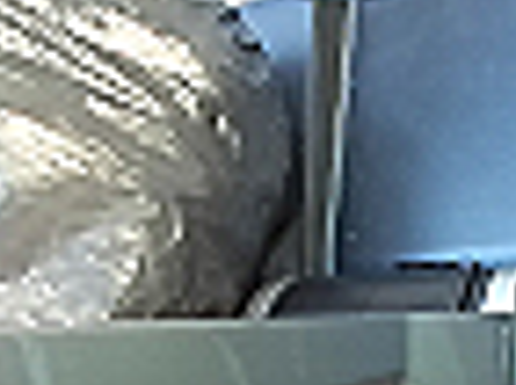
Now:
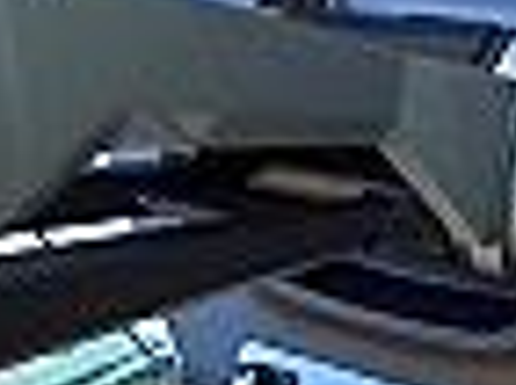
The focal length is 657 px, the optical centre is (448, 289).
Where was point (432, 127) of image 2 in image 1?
[438, 369]
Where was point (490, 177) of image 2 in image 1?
out of view
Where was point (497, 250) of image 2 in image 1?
out of view
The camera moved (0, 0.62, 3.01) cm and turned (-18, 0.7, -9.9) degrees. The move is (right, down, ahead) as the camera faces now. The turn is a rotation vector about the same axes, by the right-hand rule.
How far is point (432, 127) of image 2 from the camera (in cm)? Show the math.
Match in image 1: (438, 369)
Lens distortion: small
With the camera's turn undone = (438, 369) rotated by (18, -0.7, 9.9) degrees = (434, 158)
Shift in y = 158 − 127 = 31 px
Pixels from centre = 158 − 289 = -131 px
Depth = (focal length × move down − pixels from centre × move ahead) / shift = (657 × 0.62 − (-131) × 3.01) / 31 = (407.34 − (-394.31)) / 31 = 801.65 / 31 = 25.9 cm
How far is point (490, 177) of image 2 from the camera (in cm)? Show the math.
Match in image 1: out of view, so can't triangulate
Depth by eye ≈ 29.3 cm
